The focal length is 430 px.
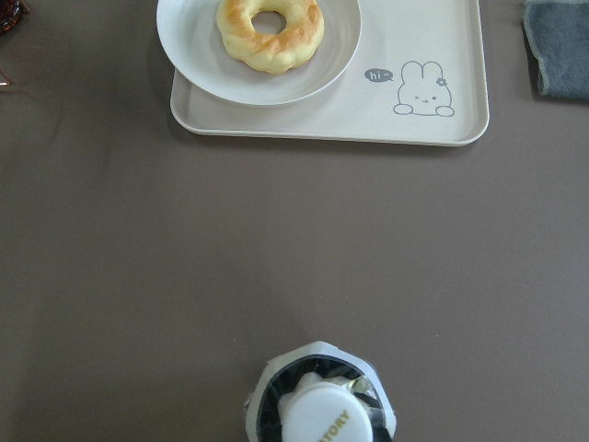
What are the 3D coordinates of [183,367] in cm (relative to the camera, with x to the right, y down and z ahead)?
(-9.2, 11.9, 35.4)

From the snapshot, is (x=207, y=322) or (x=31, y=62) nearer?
(x=207, y=322)

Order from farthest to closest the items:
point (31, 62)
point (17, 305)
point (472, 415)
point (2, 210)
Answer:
point (31, 62) → point (2, 210) → point (17, 305) → point (472, 415)

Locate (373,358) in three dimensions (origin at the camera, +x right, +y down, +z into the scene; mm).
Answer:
(65, 112, 356)

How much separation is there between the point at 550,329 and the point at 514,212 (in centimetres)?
10.6

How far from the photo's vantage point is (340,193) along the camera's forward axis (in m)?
0.398

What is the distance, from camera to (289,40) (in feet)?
1.336

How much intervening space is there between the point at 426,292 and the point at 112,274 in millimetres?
275

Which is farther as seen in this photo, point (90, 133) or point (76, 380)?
point (90, 133)

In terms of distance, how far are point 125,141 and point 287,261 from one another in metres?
0.196

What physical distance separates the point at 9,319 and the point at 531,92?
1.744ft

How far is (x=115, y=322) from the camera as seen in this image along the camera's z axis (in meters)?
0.364

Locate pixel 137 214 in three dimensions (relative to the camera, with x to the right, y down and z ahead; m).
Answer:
(-0.144, -0.009, 0.392)

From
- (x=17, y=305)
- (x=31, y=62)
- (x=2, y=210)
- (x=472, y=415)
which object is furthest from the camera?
(x=31, y=62)

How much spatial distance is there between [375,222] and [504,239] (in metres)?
0.117

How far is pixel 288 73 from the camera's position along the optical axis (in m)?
0.425

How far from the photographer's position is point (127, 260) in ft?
1.246

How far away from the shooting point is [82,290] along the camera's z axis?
37.2 centimetres

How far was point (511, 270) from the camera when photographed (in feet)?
1.241

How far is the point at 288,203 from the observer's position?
1.297 feet

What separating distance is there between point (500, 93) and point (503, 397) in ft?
0.940

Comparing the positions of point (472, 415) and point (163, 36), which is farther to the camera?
point (163, 36)

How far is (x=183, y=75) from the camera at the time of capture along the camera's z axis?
0.390 meters
